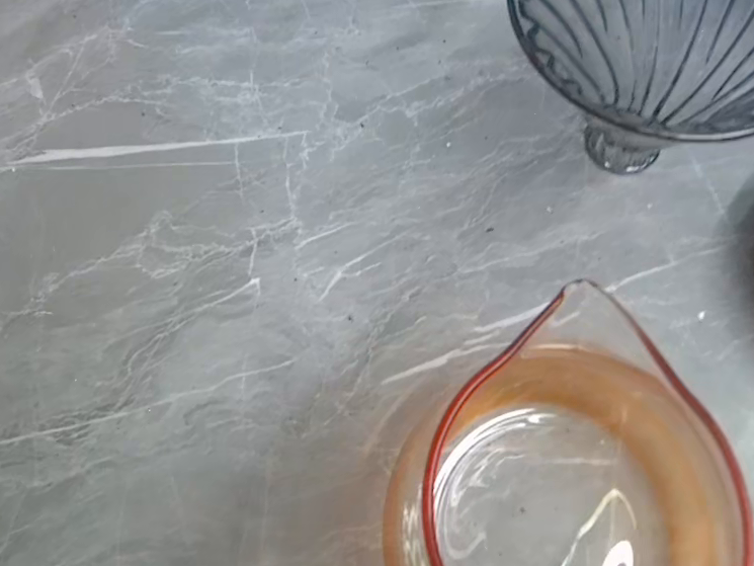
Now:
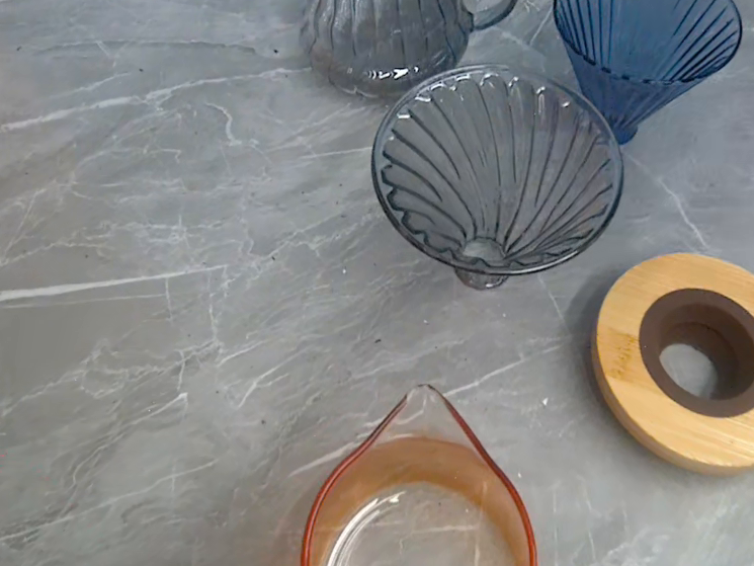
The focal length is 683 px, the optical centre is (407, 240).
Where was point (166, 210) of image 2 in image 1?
[235, 63]
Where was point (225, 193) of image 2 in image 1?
[304, 47]
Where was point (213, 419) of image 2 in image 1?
[290, 311]
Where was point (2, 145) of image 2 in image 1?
out of view
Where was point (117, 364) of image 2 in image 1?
[179, 240]
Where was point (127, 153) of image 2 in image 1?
out of view
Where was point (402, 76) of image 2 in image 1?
out of view
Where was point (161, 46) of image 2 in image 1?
out of view
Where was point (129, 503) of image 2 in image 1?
[192, 402]
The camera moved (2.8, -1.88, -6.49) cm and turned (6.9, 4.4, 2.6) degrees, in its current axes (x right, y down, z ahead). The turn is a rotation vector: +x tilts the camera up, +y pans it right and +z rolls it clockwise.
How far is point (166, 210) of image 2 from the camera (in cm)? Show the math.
Same point in image 1: (235, 63)
Lens distortion: small, but non-square pixels can throw off triangulation
Depth by eye: about 39.3 cm
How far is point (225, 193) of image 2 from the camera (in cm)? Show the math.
Same point in image 1: (304, 47)
Lens distortion: small, but non-square pixels can throw off triangulation
Depth by eye: about 39.8 cm
